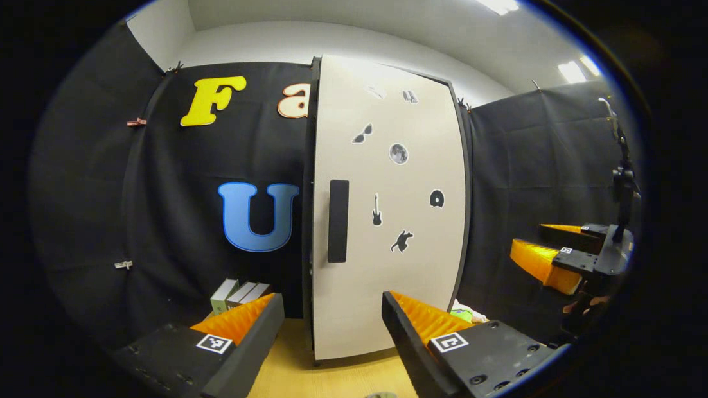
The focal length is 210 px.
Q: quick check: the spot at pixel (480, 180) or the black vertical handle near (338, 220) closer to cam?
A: The black vertical handle near (338, 220).
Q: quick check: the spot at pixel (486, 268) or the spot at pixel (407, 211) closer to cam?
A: The spot at pixel (407, 211).
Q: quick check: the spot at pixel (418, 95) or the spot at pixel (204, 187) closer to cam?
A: The spot at pixel (418, 95).
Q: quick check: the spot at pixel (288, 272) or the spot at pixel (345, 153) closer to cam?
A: The spot at pixel (345, 153).
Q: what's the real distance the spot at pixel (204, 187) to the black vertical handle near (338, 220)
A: 26.0 inches.
